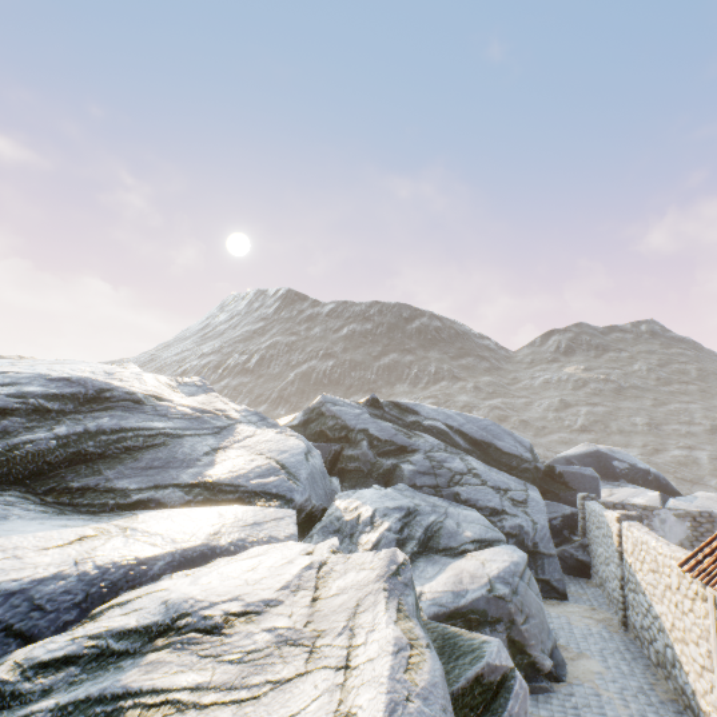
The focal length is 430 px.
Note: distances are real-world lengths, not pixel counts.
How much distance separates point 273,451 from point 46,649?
8.64 metres

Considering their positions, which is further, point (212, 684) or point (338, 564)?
point (338, 564)

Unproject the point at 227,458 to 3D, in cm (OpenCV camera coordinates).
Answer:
(-361, 281, 1192)

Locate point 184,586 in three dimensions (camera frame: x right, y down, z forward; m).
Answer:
(-2.06, 2.73, 5.13)

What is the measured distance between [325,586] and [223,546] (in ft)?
9.23

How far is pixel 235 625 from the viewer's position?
424 cm

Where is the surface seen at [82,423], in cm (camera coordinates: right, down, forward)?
(-692, 168, 1087)

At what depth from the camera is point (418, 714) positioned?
3079 mm

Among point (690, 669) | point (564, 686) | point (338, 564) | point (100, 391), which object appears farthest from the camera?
point (100, 391)

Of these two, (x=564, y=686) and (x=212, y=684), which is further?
(x=564, y=686)

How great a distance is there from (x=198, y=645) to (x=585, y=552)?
18.1 metres

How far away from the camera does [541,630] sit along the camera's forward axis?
31.3ft

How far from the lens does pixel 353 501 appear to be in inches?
529

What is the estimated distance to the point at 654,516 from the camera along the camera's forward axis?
17.7 m

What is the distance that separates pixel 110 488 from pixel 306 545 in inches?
228

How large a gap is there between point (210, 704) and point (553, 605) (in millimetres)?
14052

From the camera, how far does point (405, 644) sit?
378 cm

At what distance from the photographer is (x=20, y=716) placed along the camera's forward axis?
11.9 ft

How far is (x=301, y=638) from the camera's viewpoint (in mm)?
3940

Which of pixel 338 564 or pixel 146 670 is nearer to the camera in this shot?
pixel 146 670

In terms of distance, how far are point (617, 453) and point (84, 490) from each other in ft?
97.4

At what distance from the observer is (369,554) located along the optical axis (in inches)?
217

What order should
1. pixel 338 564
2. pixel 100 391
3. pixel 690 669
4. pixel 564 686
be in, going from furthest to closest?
1. pixel 100 391
2. pixel 564 686
3. pixel 690 669
4. pixel 338 564
